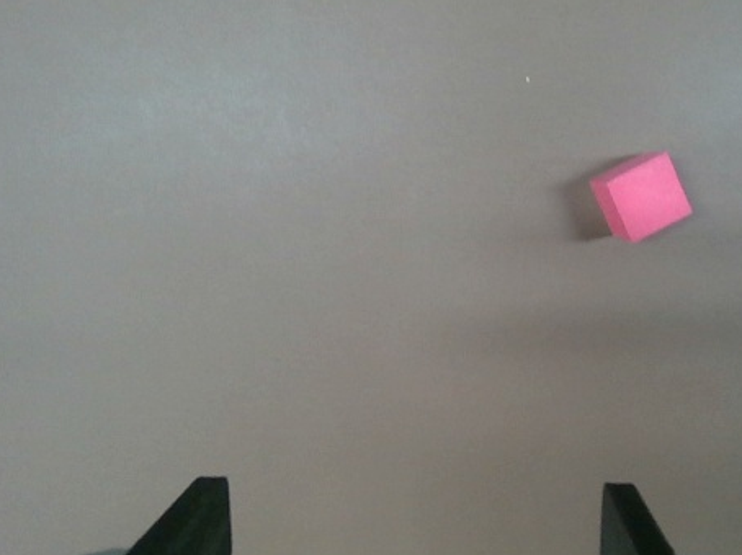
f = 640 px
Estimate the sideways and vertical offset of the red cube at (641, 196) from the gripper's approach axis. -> Right 17.0 centimeters, then up 10.0 centimeters
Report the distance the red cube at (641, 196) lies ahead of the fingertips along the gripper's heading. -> 39.6 centimeters
